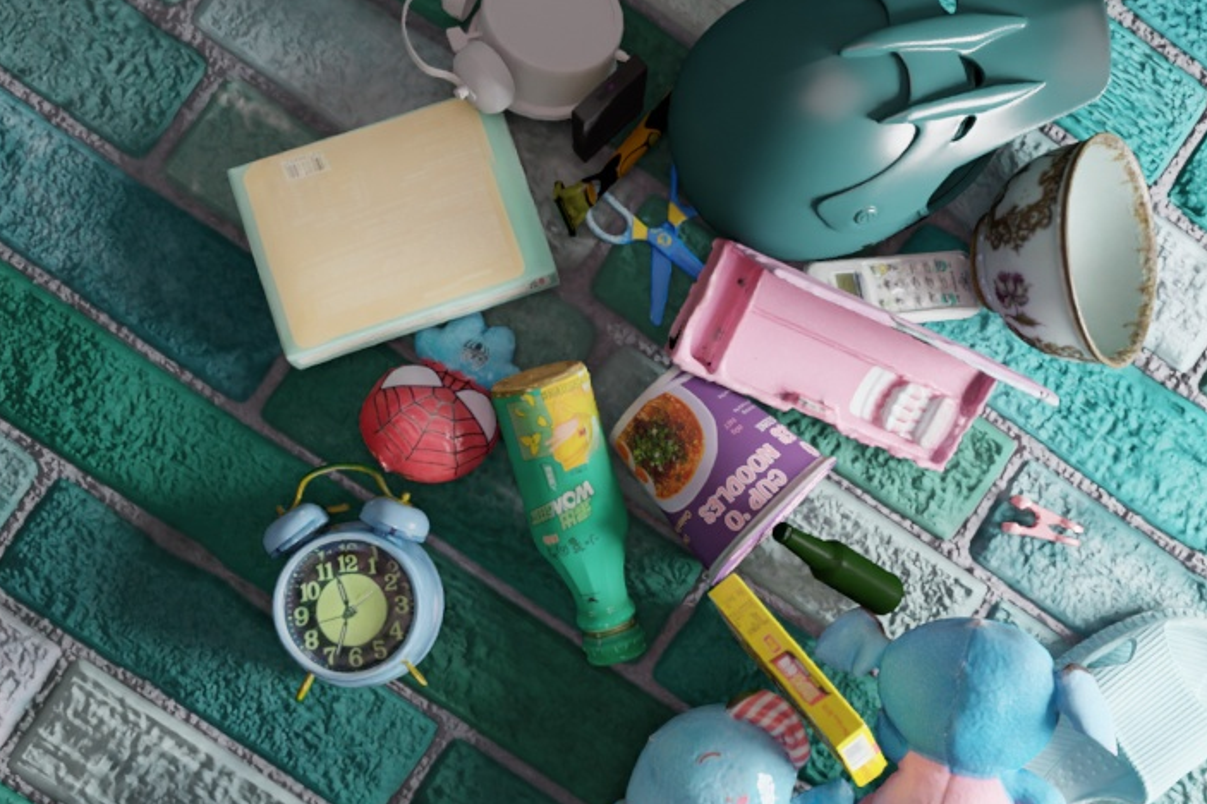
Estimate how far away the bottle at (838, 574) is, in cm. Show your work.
Opposite edges: (773, 527), (900, 605)
True size ≈ 10.3 cm
Apparent size = sqrt((900 - 773)^2 + (605 - 527)^2) = 149 px
Focal length ≈ 1580 px
Depth = focal length * true size / apparent size = 1580 * 10.3 / 149 = 109.2 cm
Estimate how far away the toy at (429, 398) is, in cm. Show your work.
Opposite edges: (448, 321), (447, 482)
True size ≈ 11.2 cm
Apparent size = sqrt((448 - 447)^2 + (482 - 321)^2) = 161 px
Depth = focal length * true size / apparent size = 1580 * 11.2 / 161 = 109.9 cm
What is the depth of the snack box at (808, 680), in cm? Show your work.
Opposite edges: (721, 581), (878, 778)
True size ≈ 17.0 cm
Apparent size = sqrt((878 - 721)^2 + (778 - 581)^2) = 252 px
Depth = focal length * true size / apparent size = 1580 * 17.0 / 252 = 106.6 cm
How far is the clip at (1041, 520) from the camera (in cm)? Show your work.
Opposite edges: (1002, 520), (1080, 544)
True size ≈ 6.0 cm
Apparent size = sqrt((1080 - 1002)^2 + (544 - 520)^2) = 82 px
Depth = focal length * true size / apparent size = 1580 * 6.0 / 82 = 115.6 cm
